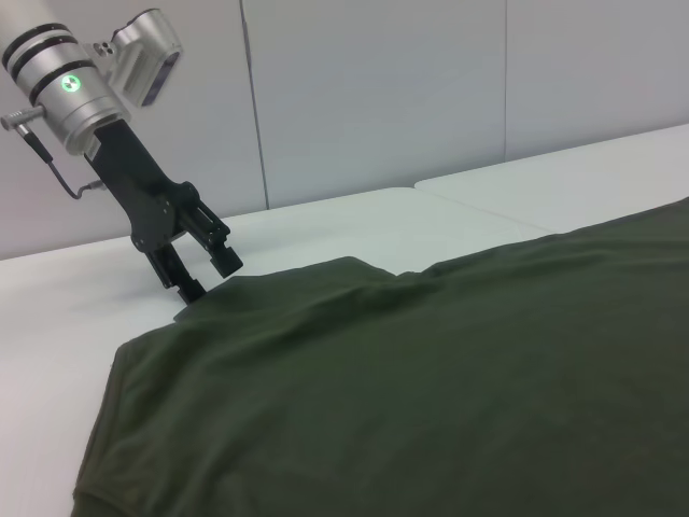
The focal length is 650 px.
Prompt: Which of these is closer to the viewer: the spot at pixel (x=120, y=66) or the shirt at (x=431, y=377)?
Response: The shirt at (x=431, y=377)

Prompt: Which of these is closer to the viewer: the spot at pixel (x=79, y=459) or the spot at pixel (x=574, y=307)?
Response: The spot at pixel (x=79, y=459)

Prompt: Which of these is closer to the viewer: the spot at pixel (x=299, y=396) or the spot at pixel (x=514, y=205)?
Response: The spot at pixel (x=299, y=396)

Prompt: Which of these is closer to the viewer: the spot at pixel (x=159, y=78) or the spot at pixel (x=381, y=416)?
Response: The spot at pixel (x=381, y=416)

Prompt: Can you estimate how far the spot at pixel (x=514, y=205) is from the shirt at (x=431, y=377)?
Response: 43.0 cm

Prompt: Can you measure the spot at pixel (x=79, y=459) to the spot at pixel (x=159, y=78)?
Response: 34.3 cm

